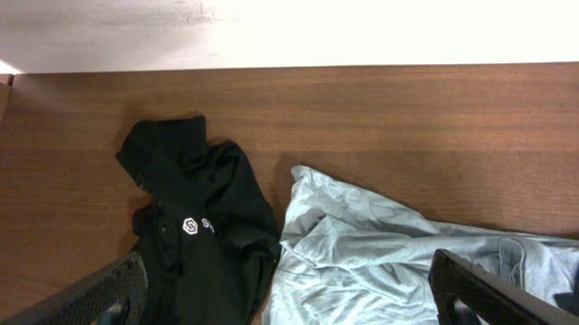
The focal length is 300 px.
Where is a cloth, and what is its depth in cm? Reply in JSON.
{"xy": [208, 245], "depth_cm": 37.9}
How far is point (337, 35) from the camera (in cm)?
42.3
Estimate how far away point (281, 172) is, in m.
0.461
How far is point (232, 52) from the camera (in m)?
0.472
